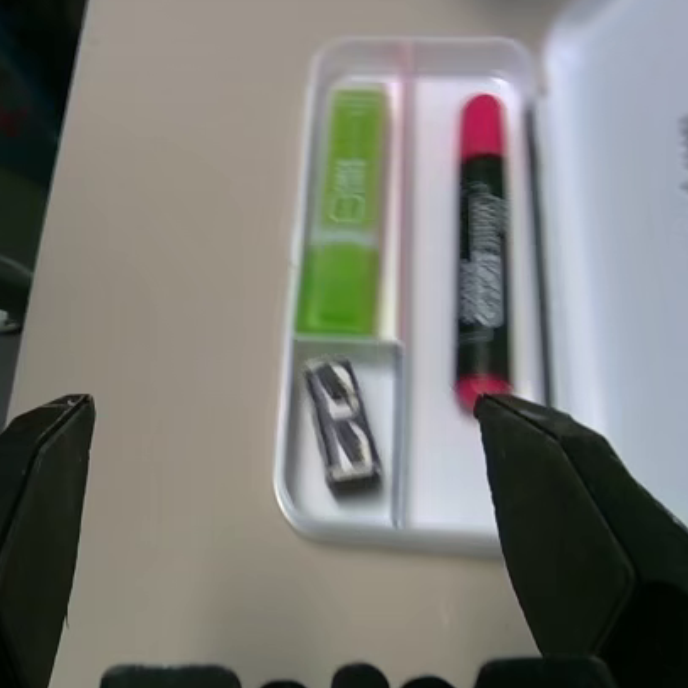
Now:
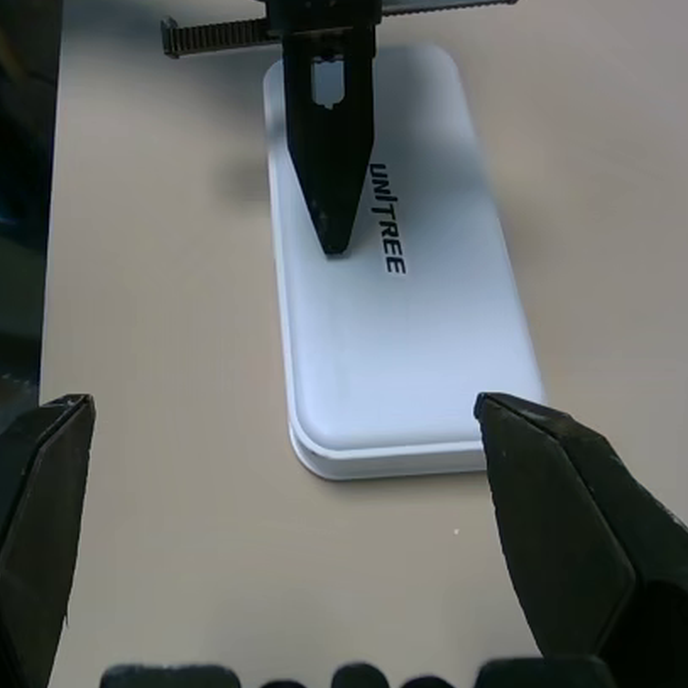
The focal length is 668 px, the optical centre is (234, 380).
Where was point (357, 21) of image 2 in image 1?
moved
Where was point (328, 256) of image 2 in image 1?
moved
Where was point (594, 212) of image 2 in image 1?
hidden
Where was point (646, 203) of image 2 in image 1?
out of view
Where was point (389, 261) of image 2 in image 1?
moved
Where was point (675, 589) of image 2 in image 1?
on the gripper
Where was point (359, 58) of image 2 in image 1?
moved
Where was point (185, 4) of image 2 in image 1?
out of view
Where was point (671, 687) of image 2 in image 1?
on the gripper
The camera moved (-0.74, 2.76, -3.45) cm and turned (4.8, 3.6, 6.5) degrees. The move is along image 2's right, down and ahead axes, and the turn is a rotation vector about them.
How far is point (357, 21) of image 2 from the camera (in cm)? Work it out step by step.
In image 1: it moved, so can't triangulate
Depth by eye ≈ 20.8 cm
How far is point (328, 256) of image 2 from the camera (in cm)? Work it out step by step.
In image 1: it moved, so can't triangulate
Depth by eye ≈ 25.6 cm
